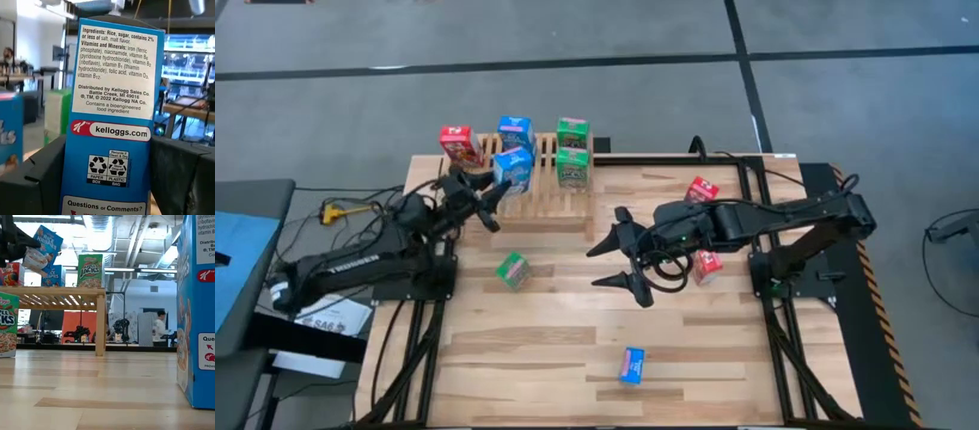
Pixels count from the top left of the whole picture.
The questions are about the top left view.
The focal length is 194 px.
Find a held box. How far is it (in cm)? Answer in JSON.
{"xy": [114, 113], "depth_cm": 9.0}
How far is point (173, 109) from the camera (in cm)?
205.6
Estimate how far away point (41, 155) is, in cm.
7.8
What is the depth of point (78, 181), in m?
0.087
